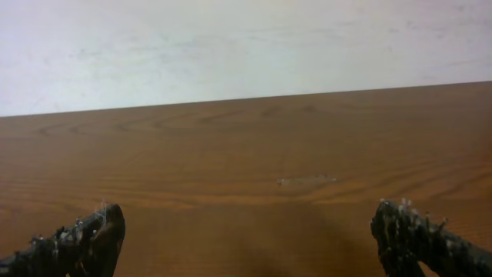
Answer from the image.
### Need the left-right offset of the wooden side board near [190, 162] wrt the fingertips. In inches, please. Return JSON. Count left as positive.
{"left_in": 3.6}

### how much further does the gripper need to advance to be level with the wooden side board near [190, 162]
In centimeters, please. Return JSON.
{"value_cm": 28.8}

